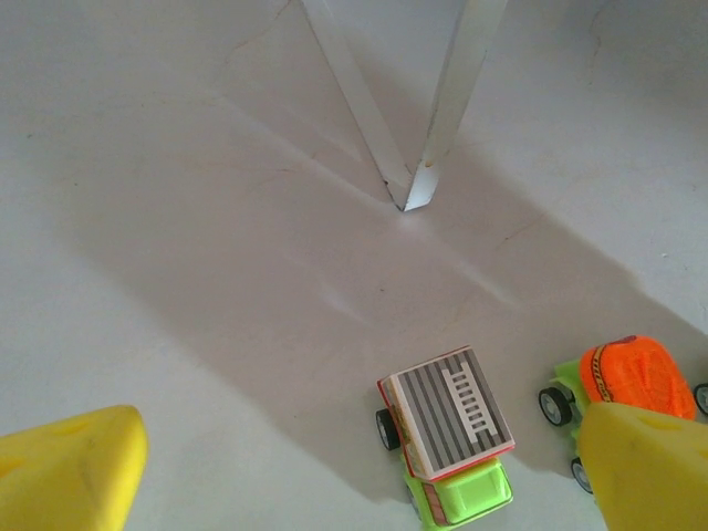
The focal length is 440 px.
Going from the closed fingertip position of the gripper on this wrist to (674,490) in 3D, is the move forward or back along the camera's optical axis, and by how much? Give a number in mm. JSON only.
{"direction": "back", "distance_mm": 26}

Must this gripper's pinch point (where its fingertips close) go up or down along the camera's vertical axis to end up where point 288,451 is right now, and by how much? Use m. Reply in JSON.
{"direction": "down", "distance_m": 0.027}

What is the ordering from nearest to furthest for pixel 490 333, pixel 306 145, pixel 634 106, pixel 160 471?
pixel 160 471, pixel 490 333, pixel 306 145, pixel 634 106

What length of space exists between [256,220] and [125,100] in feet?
0.275

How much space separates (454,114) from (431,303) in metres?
0.071

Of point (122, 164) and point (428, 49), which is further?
point (428, 49)

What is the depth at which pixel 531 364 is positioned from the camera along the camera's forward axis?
161mm

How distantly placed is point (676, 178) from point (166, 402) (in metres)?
0.235

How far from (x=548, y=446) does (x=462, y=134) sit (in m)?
0.133

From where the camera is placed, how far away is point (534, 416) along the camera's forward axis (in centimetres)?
15.4

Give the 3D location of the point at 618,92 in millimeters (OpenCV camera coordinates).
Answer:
(132, -86, 216)

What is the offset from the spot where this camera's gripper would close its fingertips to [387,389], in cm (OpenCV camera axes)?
(0.8, 0.2, 3.5)

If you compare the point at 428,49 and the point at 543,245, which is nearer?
the point at 543,245

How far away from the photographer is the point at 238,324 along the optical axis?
0.157 meters

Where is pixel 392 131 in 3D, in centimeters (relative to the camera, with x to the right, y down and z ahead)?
(1.7, -6.0, 19.5)

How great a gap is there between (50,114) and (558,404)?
0.230 metres

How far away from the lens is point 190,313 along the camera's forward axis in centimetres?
15.7

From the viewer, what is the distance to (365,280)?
0.550 feet

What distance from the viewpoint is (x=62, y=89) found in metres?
0.188

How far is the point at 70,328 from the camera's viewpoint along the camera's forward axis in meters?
0.152

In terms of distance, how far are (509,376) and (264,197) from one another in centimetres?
11.7

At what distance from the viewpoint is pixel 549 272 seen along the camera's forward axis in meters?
0.175

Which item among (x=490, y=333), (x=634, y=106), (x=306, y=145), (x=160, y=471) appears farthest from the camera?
(x=634, y=106)

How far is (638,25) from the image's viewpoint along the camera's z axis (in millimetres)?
235

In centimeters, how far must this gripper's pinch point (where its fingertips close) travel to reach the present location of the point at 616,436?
5.0

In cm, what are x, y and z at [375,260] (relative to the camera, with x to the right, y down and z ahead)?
(0.8, -0.2, 17.1)

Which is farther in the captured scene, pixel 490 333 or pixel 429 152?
pixel 490 333
